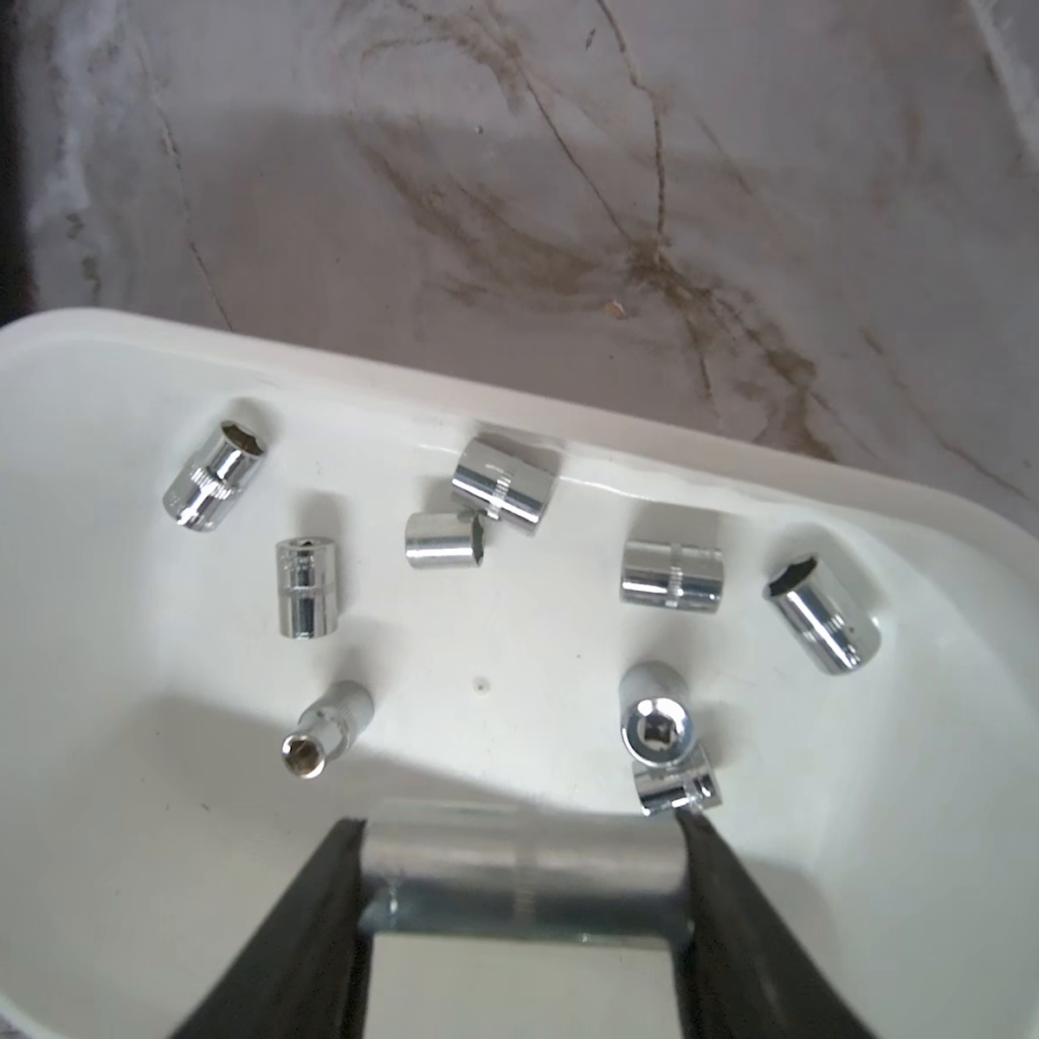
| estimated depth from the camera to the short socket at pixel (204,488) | 17 cm. |
